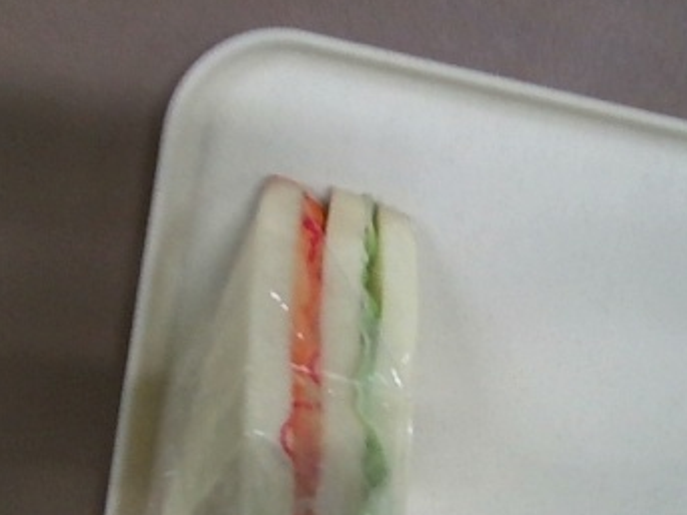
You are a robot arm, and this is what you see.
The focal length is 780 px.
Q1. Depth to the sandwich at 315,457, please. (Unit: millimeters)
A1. 191 mm.

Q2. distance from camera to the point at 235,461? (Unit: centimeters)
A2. 19.2 cm.

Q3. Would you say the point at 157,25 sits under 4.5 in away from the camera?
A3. No.

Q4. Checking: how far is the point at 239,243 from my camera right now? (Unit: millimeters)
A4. 246 mm.

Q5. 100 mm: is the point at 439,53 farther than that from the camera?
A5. Yes.

